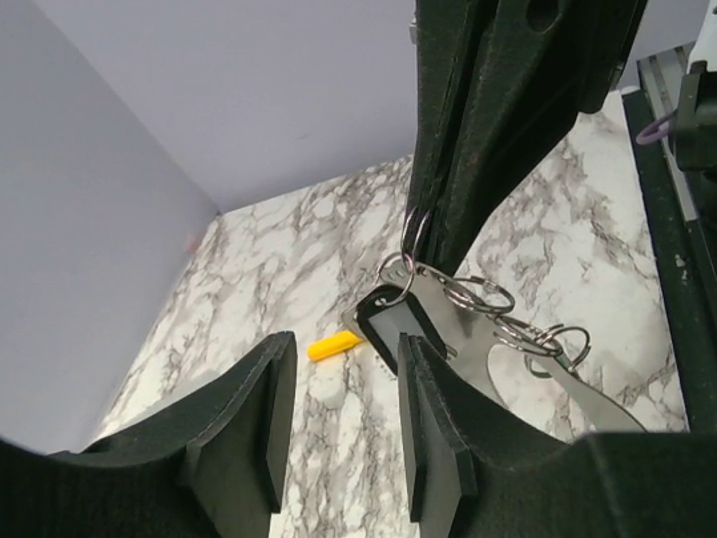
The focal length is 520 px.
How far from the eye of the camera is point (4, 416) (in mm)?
632

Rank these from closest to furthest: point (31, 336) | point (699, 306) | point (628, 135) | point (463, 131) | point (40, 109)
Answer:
point (463, 131) → point (699, 306) → point (628, 135) → point (31, 336) → point (40, 109)

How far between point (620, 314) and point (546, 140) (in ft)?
1.063

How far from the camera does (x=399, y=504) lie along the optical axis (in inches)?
16.77

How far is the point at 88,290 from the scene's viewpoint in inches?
29.79

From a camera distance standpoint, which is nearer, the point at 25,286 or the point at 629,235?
the point at 629,235

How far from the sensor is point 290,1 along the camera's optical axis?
696mm

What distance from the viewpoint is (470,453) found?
0.223 feet

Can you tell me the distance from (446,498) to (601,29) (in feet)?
0.475

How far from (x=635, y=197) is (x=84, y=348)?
72.4cm

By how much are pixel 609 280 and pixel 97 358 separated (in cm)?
67.7

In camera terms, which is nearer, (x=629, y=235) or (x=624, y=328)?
(x=624, y=328)

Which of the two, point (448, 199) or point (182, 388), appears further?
point (182, 388)

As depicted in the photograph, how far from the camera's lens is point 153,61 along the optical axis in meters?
0.806

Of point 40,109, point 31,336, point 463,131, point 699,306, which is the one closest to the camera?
point 463,131

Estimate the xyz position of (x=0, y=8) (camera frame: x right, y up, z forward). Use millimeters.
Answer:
(-486, 353, 722)

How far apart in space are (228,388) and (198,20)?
2.517ft

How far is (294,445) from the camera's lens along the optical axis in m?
0.523

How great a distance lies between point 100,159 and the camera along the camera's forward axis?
81.2 cm

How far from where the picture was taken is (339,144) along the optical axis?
2.783ft

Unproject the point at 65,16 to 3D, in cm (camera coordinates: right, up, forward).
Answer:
(-43.1, 37.1, 77.9)

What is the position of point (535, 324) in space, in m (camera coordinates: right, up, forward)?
(0.165, -0.051, 0.480)

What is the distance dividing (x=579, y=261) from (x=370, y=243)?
277 millimetres
